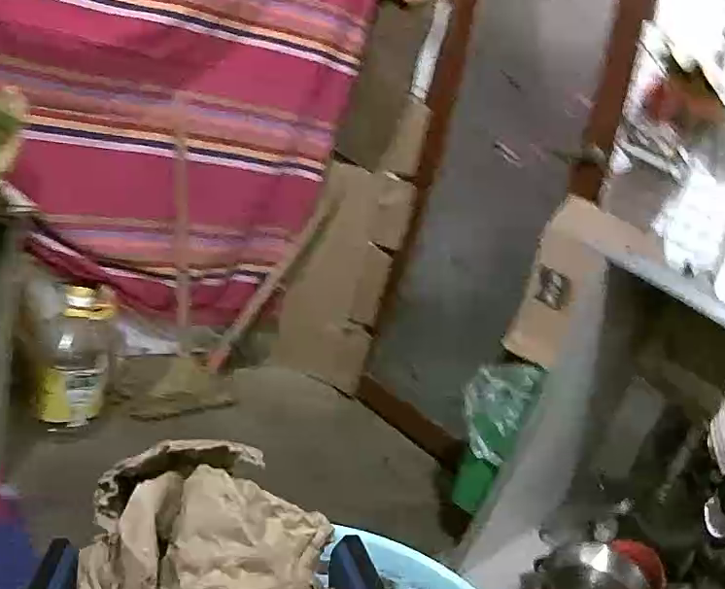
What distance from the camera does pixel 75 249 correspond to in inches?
51.96

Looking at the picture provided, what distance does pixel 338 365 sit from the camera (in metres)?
1.94

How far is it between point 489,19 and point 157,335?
133.6 cm

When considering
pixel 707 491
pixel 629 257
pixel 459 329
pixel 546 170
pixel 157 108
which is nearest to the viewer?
pixel 629 257

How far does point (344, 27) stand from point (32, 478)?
1456 millimetres

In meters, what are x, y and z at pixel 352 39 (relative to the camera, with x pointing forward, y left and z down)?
(1.693, -0.009, -0.761)

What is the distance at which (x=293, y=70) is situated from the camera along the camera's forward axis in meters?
1.61

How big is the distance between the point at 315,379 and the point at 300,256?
1.334ft

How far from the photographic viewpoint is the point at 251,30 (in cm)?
149.1

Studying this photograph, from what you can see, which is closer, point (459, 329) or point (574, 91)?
point (574, 91)

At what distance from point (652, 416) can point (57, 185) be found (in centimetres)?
150.0

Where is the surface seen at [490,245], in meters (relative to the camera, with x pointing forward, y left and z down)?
(1.668, -0.361, -0.144)

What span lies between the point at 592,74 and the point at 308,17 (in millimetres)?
778

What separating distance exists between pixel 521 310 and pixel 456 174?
0.45 metres

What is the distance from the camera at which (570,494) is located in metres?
1.32

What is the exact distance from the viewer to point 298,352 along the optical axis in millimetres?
1948

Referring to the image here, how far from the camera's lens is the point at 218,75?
4.857 feet

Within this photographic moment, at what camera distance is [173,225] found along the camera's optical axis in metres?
1.50

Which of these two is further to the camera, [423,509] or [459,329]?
[459,329]

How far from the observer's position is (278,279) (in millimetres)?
1800

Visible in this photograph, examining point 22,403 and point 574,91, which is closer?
point 22,403

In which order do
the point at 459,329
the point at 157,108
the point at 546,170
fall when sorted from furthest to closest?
the point at 459,329 > the point at 546,170 > the point at 157,108

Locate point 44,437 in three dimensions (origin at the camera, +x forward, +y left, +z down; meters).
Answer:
(1.149, 0.686, 0.302)
